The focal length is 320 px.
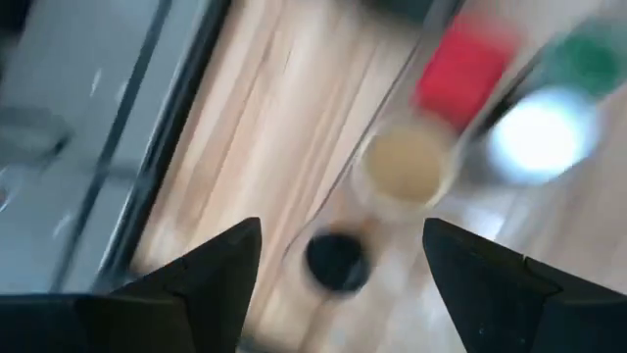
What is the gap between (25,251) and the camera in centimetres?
42.3

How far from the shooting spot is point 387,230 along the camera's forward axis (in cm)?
30.5

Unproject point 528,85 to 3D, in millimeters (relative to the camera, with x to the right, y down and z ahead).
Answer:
(126, -56, 186)

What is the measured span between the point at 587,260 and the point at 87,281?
1.713 feet

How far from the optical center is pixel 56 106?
43.2cm

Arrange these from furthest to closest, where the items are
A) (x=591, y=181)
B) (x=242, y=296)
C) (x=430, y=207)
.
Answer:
(x=591, y=181)
(x=430, y=207)
(x=242, y=296)

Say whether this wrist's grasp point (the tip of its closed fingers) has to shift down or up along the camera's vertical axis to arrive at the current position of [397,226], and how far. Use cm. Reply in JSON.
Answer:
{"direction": "down", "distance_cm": 2.5}

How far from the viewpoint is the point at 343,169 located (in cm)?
32.2

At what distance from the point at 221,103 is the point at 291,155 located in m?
0.107

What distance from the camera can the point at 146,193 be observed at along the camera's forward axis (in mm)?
361

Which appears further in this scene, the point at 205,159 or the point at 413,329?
the point at 205,159

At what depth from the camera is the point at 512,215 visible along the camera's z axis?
278mm

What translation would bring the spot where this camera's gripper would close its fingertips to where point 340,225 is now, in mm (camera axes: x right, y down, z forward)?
(14, 26, 208)

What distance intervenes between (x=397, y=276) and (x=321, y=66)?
0.743 ft

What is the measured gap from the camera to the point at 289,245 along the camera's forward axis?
33.0cm

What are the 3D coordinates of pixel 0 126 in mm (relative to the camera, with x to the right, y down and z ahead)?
(-454, -76, 452)

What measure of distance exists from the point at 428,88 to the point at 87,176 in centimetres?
41.4

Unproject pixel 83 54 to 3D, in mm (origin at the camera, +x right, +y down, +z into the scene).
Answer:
(-316, -170, 426)

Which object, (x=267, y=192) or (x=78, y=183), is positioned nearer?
(x=267, y=192)

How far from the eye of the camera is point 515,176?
0.182 m

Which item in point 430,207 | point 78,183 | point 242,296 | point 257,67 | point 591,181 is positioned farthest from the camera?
point 78,183

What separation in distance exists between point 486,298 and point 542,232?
0.251 meters

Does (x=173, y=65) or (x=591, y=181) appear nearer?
(x=591, y=181)

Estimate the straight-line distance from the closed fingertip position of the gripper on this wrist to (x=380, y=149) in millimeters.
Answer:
103

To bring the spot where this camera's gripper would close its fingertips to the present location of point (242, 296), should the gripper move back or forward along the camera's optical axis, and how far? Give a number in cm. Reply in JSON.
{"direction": "back", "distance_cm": 2.1}

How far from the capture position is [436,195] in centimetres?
18.8

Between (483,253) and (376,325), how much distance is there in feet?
0.839
